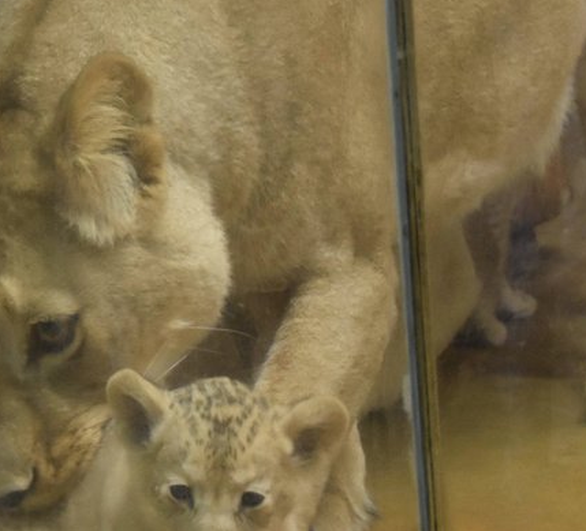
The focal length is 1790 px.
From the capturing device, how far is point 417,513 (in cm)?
244

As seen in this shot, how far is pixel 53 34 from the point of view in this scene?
7.87 ft

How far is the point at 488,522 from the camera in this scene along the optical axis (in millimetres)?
2458

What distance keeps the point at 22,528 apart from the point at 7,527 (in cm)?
2

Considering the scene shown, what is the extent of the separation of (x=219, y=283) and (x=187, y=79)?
10.8 inches

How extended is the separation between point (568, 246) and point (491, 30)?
1.11ft

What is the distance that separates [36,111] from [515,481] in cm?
82

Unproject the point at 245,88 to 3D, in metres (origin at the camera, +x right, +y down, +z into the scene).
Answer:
(-0.06, -0.24, 2.40)

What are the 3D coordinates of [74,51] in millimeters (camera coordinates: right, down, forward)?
(-293, -287, 2384)

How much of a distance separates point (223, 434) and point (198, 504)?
10cm

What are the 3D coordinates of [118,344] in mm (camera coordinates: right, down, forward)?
(-230, 104, 2349)

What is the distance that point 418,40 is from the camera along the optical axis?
95.3 inches

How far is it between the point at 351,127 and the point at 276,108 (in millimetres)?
106

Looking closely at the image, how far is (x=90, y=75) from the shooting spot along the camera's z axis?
92.1 inches

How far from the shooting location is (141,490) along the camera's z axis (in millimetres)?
2347

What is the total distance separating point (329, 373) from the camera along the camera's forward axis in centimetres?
240

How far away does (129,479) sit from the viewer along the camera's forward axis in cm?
235

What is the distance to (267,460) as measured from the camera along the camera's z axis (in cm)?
234
